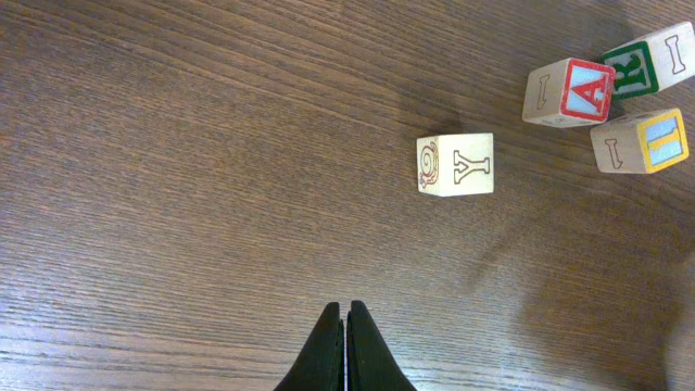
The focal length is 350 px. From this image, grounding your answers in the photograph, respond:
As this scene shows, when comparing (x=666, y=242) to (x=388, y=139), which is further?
(x=666, y=242)

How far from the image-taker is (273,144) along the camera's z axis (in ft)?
0.62

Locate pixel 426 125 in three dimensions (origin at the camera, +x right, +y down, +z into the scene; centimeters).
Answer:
(4.4, -4.1, 20.2)

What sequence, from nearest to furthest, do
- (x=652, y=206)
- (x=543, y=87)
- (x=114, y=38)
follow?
(x=114, y=38)
(x=543, y=87)
(x=652, y=206)

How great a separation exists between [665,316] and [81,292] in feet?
1.21

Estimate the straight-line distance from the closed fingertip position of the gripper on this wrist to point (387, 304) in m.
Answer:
0.12

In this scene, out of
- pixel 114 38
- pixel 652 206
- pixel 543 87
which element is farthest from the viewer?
pixel 652 206

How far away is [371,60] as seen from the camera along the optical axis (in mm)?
193

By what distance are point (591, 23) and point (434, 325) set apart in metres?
0.21

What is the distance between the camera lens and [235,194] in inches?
7.35

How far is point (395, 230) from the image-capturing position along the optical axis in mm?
205

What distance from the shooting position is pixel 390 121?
198 mm

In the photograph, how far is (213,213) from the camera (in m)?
0.19

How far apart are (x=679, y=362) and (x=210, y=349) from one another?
12.75 inches

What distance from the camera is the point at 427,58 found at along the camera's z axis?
0.20 meters

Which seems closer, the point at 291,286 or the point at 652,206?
the point at 291,286

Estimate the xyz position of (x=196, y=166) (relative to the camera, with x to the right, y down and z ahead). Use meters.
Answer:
(-0.079, -0.015, 0.182)

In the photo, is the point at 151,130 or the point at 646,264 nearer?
the point at 151,130

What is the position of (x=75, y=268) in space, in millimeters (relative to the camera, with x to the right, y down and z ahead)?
(-138, 37, 176)

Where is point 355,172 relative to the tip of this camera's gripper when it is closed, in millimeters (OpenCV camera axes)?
(5, -47, 102)

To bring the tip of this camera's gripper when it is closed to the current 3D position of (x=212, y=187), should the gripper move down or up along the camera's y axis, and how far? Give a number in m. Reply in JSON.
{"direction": "up", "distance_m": 0.038}

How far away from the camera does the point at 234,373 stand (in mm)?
196

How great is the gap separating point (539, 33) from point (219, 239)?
0.22 metres

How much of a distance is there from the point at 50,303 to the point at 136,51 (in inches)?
5.25

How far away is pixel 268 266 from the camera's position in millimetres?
194

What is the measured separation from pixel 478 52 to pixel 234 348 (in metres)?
0.22

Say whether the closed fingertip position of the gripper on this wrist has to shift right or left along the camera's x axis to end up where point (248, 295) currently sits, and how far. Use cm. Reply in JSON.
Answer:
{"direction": "left", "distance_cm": 5.4}
